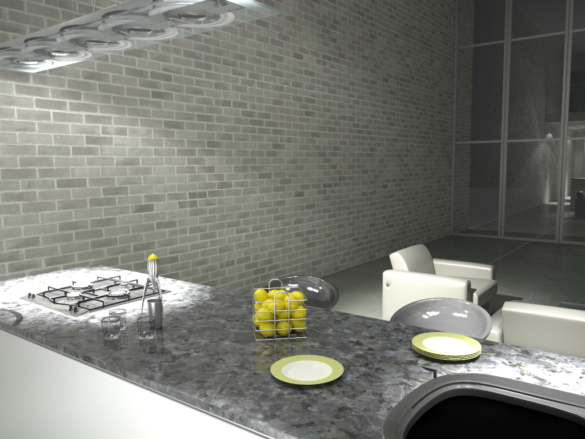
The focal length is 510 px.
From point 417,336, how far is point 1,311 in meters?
1.74

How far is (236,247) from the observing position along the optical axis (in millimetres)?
5719

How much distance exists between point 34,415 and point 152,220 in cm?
295

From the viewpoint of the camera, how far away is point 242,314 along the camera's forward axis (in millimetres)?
2099

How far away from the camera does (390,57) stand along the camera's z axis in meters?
8.45

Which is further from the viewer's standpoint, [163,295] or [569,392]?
[163,295]

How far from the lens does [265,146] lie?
6.02m

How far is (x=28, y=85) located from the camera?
380 cm

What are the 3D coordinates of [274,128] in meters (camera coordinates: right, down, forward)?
(-0.22, -1.10, 6.13)

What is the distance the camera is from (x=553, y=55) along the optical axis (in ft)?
31.6

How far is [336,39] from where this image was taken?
7105mm

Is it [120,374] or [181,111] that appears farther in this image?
[181,111]

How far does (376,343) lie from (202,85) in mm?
4057

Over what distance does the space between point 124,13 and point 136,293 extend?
1376 mm

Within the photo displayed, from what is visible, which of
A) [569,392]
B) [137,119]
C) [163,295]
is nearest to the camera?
[569,392]

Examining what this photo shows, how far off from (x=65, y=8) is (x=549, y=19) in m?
8.98

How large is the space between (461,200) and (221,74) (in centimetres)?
718

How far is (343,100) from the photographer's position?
289 inches

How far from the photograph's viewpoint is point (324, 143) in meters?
7.02

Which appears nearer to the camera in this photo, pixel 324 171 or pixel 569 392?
pixel 569 392

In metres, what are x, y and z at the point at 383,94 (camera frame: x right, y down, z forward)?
(1.49, -2.06, 8.31)

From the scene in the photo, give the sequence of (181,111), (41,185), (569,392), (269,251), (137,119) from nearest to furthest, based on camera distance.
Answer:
(569,392)
(41,185)
(137,119)
(181,111)
(269,251)

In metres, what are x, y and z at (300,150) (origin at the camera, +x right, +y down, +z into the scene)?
(0.10, -0.90, 6.57)
